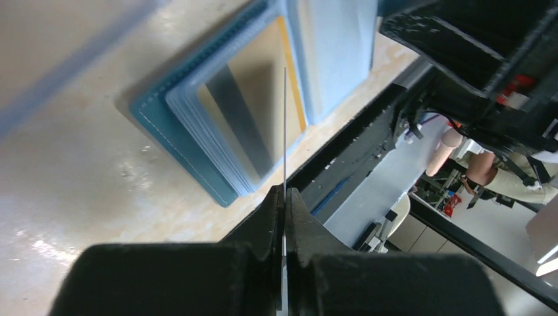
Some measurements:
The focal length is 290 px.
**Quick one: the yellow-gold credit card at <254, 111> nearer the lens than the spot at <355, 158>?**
Yes

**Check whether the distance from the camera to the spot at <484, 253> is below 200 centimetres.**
No

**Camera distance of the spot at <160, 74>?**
Somewhere near 11.1 centimetres.

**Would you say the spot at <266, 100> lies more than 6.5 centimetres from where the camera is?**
Yes

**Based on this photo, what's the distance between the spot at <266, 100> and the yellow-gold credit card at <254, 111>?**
0.9 centimetres or so.

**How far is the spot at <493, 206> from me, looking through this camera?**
About 424.5 centimetres.

